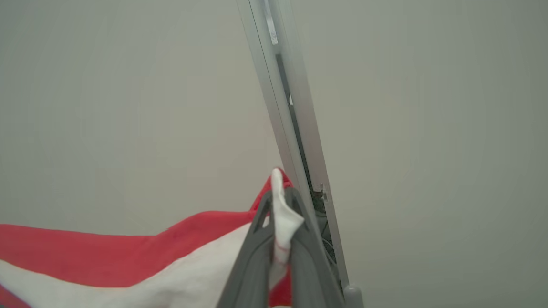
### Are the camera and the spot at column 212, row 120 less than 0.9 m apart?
yes

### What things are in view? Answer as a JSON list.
["red and white striped cloth", "dark gripper jaws", "slanted metal frame", "plain grey-beige background"]

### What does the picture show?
A dark gripper pinches a red and white striped cloth in front of a plain grey-beige background with a slanted metal frame.

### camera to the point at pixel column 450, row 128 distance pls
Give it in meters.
0.306

